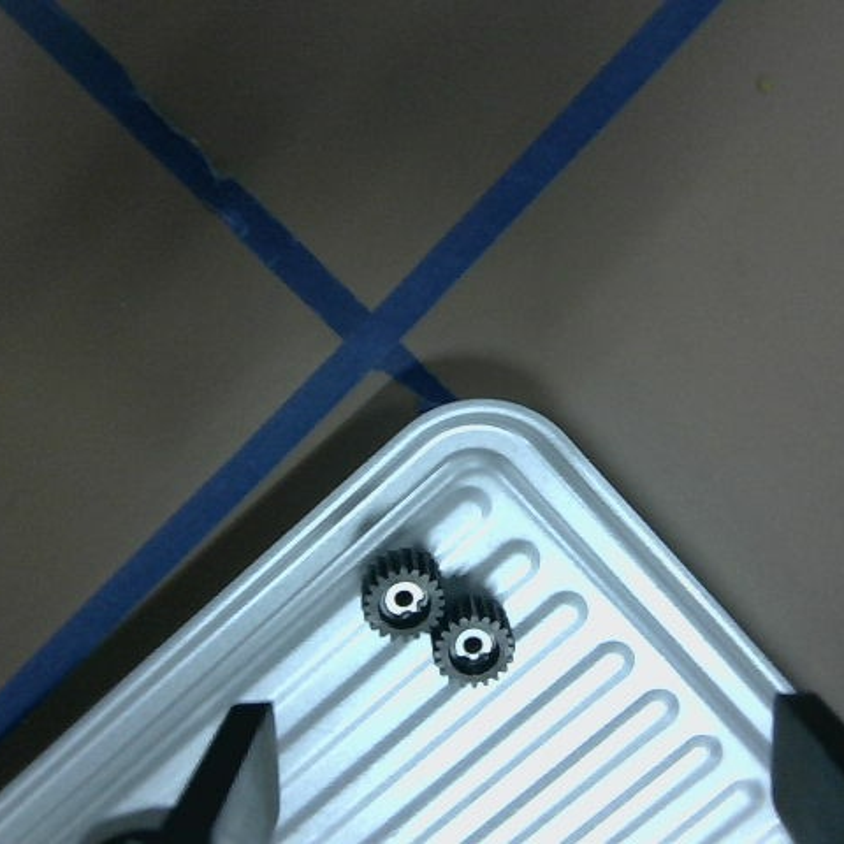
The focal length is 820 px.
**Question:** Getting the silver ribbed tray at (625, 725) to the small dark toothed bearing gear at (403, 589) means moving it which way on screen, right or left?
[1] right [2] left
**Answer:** [2]

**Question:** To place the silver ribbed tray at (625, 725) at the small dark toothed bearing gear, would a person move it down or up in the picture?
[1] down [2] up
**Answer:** [2]

